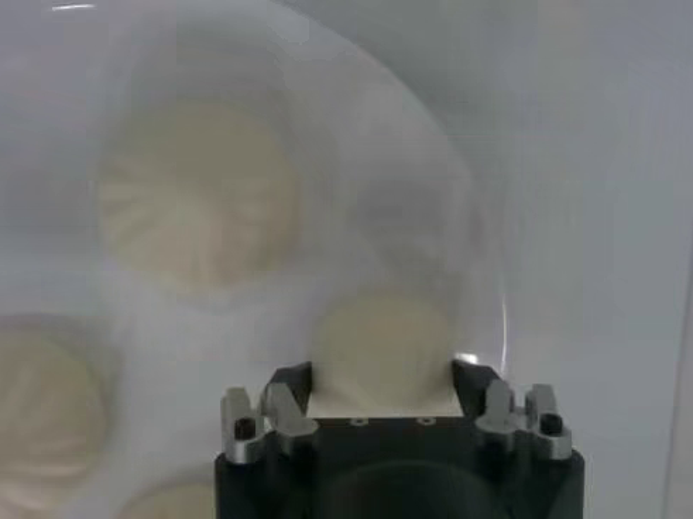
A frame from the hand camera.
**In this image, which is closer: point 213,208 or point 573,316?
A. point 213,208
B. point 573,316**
A

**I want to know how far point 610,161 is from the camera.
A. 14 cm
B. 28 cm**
B

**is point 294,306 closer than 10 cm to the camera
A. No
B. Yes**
A

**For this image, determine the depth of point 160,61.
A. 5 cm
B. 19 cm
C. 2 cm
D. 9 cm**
B

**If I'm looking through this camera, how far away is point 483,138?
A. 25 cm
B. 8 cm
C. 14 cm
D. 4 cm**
A

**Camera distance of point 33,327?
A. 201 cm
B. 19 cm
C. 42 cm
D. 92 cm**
B

